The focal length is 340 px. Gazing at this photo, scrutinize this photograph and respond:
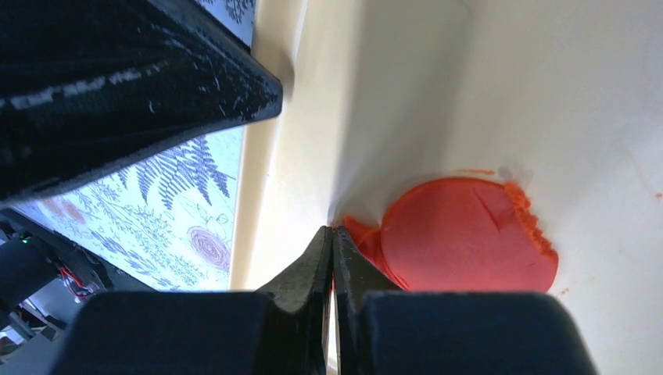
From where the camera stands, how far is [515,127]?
0.10m

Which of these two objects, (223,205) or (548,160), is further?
(223,205)

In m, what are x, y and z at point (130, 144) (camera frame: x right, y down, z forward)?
(-0.055, -0.012, 0.090)

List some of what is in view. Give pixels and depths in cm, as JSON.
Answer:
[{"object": "wrapper", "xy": [464, 235], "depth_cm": 12.0}]

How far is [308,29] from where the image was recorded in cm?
10.7

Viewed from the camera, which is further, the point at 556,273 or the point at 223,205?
the point at 223,205

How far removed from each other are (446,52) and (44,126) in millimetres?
102

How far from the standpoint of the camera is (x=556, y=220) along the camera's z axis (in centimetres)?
10.5

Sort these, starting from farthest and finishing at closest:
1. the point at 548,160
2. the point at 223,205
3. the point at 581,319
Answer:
1. the point at 223,205
2. the point at 581,319
3. the point at 548,160

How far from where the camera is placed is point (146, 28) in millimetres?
79

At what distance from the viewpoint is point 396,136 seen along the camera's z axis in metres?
0.11

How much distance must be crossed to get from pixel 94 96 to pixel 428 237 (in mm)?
112

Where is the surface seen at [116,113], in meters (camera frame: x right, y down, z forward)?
(-0.056, -0.020, 0.085)

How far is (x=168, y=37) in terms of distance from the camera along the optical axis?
0.08 m

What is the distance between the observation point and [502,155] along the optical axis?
0.10 m

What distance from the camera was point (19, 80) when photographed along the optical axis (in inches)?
2.68

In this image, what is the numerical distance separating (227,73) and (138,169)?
0.473 feet

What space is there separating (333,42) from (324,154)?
0.04 metres
